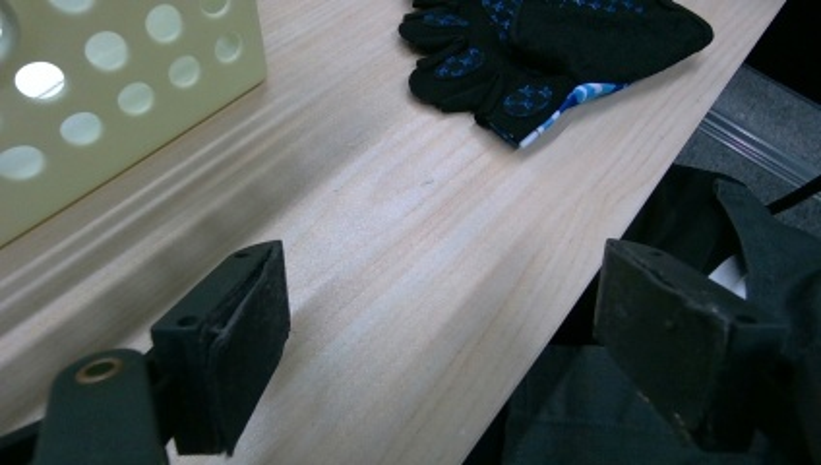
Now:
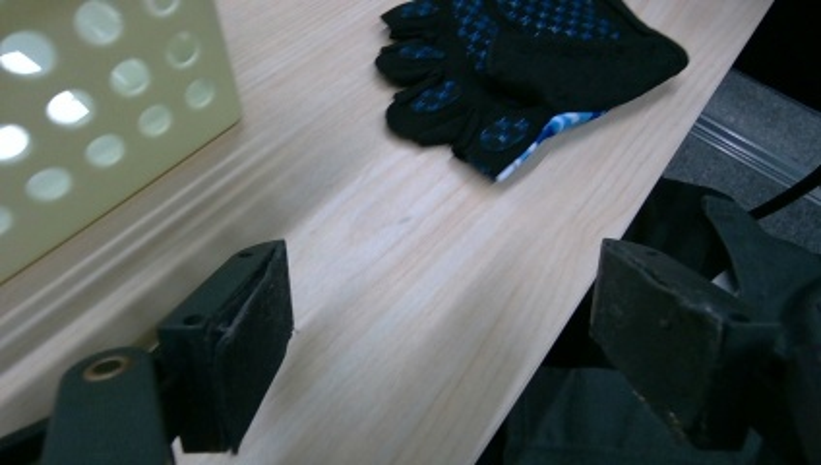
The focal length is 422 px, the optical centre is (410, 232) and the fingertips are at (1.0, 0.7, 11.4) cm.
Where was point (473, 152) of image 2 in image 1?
[495, 119]
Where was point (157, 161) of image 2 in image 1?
[186, 114]
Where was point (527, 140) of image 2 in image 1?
[551, 108]
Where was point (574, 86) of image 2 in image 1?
[598, 56]
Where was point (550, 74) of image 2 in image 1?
[575, 44]
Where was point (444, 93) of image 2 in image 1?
[468, 60]
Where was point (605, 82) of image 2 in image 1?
[629, 54]
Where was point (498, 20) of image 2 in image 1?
out of view
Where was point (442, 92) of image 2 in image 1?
[466, 59]
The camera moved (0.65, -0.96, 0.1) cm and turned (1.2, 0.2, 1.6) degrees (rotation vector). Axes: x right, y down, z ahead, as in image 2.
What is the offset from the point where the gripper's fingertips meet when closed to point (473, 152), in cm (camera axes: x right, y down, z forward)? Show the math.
Match in image 1: (495, 119)
Lens distortion: small
Without the rotation = (495, 119) rotated by (-1.2, -0.2, -1.6) degrees = (490, 126)
Parallax in y = 126 − 152 = -26 px
Pixels from centre = 126 − 232 = -106 px
Depth = (focal length × move down − pixels from centre × move ahead) ÷ parallax = (422 × (-0.96) − (-106) × 0.1) ÷ (-26) = (-405.12 − (-10.6)) ÷ (-26) = -394.52 ÷ (-26) = 15.2 cm
Right of the camera = (x − centre x) × depth ÷ focal length = (473 − 410) × 15.2 ÷ 422 = 2.3 cm
Down from the camera = (y − centre y) × depth ÷ focal length = (152 − 232) × 15.2 ÷ 422 = -2.9 cm
From the fingertips = (right, down, depth) − fingertips = (2.3, -2.9, 15.2) − (1.0, 0.7, 11.4) = (1.3, -3.6, 3.8) cm
Between the fingers? no
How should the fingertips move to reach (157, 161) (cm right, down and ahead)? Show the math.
Match in image 1: (186, 114)
Lens distortion: small
Without the rotation = (186, 114) rotated by (-1.2, -0.2, -1.6) degrees = (182, 130)
Parallax in y = 130 − 161 = -31 px
Pixels from centre = 130 − 232 = -102 px
Depth = (focal length × move down − pixels from centre × move ahead) ÷ parallax = (422 × (-0.96) − (-102) × 0.1) ÷ (-31) = (-405.12 − (-10.2)) ÷ (-31) = -394.92 ÷ (-31) = 12.7 cm
Right of the camera = (x − centre x) × depth ÷ focal length = (157 − 410) × 12.7 ÷ 422 = -7.6 cm
Down from the camera = (y − centre y) × depth ÷ focal length = (161 − 232) × 12.7 ÷ 422 = -2.1 cm
From the fingertips = (right, down, depth) − fingertips = (-7.6, -2.1, 12.7) − (1.0, 0.7, 11.4) = (-8.6, -2.8, 1.3) cm
Between the fingers? no
